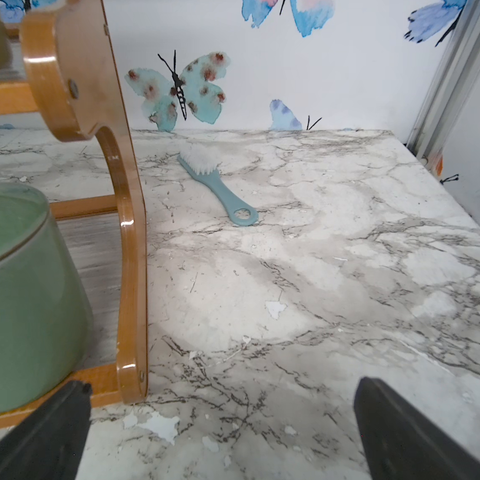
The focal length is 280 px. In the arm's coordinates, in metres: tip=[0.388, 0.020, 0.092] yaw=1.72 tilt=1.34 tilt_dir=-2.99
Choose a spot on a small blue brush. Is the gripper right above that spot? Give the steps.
Small blue brush: pixel (217, 183)
Going straight down, the gripper lands at: (217, 472)
Gap right in the image: about -0.002 m
Gap up in the image: about 0.262 m
Image right, in the arm's axes = (cos(yaw), sin(yaw)) = (cos(1.72), sin(1.72)) = (-0.149, 0.989)
Image up, in the arm's axes = (-sin(yaw), cos(yaw)) = (-0.989, -0.149)
Move = gap right * image right + gap up * image up = -0.002 * (-0.149, 0.989) + 0.262 * (-0.989, -0.149) = (-0.259, -0.041) m
Goal = tip + move = (0.388, 0.020) + (-0.259, -0.041) = (0.129, -0.021) m
Length of the move = sqrt((-0.259)^2 + (-0.041)^2) = 0.262 m
Lined up (within 0.02 m)? 0.262 >= 0.02, so no
